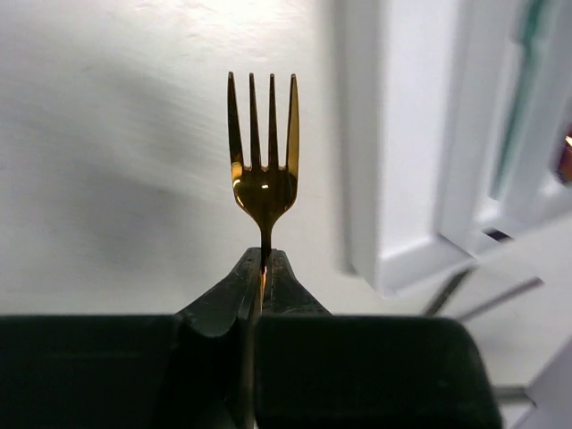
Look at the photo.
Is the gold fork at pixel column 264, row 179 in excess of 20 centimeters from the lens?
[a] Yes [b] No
b
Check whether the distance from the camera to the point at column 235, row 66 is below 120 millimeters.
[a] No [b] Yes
a
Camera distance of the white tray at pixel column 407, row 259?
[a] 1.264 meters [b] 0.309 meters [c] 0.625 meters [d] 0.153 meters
b
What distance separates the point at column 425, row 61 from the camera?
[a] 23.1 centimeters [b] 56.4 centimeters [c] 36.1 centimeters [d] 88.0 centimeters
a
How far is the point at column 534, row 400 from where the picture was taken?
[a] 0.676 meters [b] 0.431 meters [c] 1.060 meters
a
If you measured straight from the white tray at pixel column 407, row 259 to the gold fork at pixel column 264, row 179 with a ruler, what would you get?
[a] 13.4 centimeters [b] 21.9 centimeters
b
